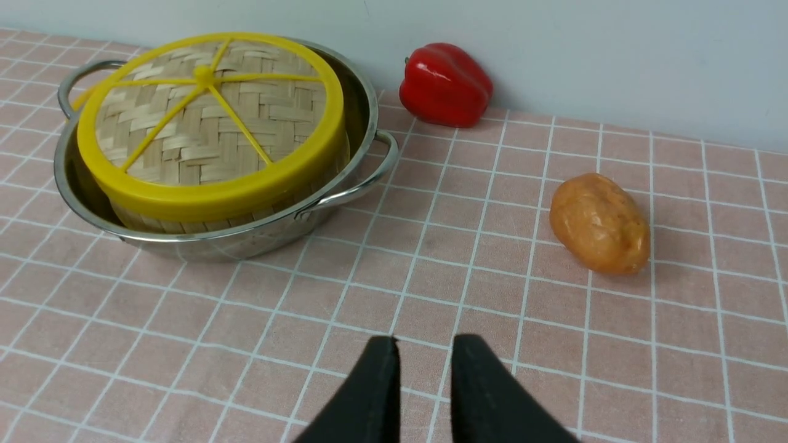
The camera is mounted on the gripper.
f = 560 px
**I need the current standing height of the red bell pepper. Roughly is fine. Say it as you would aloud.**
seven centimetres

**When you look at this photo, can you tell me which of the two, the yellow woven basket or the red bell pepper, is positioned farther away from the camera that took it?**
the red bell pepper

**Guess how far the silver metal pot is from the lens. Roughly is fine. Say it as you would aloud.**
forty-six centimetres

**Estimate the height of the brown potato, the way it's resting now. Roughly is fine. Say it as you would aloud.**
six centimetres

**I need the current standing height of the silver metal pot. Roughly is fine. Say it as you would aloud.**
eight centimetres

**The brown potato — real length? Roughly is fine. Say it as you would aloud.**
nine centimetres

